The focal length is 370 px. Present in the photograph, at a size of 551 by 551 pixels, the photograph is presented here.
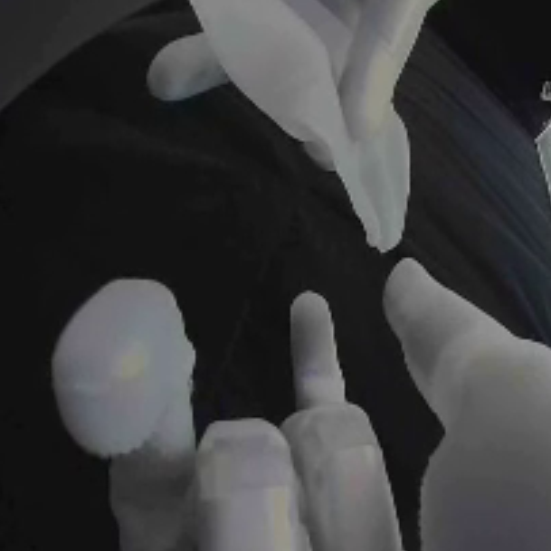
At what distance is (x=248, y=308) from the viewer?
722mm

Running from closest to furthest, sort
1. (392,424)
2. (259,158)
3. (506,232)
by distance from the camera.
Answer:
(392,424)
(259,158)
(506,232)

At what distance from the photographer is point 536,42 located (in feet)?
6.966

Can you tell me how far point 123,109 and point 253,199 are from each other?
1.211 feet

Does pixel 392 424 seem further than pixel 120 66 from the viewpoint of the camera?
No

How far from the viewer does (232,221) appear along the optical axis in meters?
0.809

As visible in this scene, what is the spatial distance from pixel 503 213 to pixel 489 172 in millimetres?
215

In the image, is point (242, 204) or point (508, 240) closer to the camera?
point (242, 204)

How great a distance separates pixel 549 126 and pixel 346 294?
8.707 feet

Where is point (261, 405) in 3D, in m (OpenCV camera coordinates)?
(-0.028, 0.181, 0.637)

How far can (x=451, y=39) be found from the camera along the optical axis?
2368 millimetres

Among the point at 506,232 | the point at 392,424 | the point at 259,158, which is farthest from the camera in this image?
the point at 506,232

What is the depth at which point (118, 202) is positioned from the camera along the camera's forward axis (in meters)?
0.739

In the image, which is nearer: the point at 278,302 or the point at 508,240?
the point at 278,302

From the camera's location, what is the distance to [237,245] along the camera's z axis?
784 millimetres

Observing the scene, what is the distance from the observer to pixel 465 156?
140.6cm

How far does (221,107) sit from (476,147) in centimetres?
119.4

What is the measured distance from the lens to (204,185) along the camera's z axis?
2.722 feet

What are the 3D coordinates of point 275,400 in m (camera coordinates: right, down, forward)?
(-0.004, 0.177, 0.649)

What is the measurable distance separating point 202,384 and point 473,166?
132.1 cm

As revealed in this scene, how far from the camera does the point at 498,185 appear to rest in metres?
1.436

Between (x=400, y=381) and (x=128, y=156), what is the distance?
0.707 meters

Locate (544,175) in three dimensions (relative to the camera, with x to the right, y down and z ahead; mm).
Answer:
(1703, -642, 1979)
